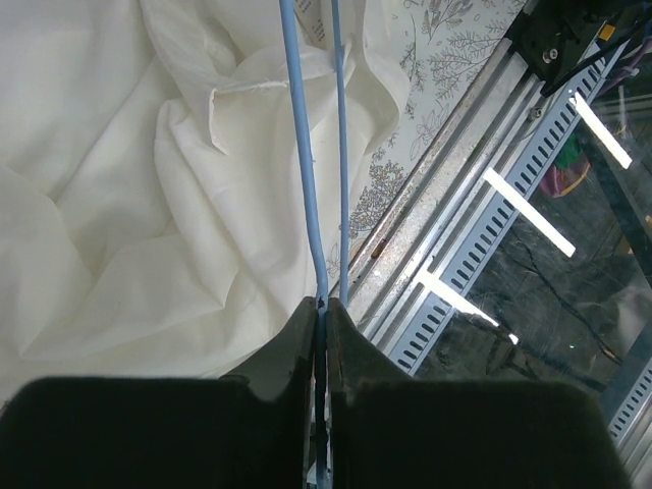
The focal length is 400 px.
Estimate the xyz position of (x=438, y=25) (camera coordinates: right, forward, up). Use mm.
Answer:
(98, 351, 201)

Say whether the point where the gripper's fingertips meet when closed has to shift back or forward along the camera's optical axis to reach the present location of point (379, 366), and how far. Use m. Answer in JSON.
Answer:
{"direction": "back", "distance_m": 0.069}

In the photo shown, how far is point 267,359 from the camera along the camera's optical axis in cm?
8.4

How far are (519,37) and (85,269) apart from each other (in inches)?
16.66

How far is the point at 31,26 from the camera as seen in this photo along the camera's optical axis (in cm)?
25.5

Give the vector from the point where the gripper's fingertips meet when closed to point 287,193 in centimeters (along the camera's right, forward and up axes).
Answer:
(-2.1, 8.9, 5.3)

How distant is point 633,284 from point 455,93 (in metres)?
0.361

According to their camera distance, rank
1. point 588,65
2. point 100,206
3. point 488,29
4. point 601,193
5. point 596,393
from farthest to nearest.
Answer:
point 596,393 → point 601,193 → point 588,65 → point 488,29 → point 100,206

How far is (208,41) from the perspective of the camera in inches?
11.50

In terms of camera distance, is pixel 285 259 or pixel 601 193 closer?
pixel 285 259

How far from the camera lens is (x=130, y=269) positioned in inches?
9.88

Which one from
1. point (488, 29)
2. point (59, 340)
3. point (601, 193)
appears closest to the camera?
point (59, 340)

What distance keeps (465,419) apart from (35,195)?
0.287m

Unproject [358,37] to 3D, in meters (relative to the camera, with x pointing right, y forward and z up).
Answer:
(0.017, 0.224, 0.121)

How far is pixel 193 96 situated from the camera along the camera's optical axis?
228 millimetres

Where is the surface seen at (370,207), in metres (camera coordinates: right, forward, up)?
(0.038, 0.361, 0.039)

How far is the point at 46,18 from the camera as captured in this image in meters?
0.257

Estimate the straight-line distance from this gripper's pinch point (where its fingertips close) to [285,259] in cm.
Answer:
9.0

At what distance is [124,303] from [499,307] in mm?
370

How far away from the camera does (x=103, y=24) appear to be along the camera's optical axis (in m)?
0.268

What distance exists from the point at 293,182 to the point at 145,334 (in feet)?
0.414

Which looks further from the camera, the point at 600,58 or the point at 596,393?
the point at 596,393

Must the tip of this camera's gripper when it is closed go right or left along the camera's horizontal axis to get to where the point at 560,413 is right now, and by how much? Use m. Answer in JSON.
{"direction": "right", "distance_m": 0.023}

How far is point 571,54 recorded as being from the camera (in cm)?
39.2

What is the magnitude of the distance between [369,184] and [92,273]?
0.229m

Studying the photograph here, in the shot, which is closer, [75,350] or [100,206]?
[75,350]

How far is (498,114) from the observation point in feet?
1.278
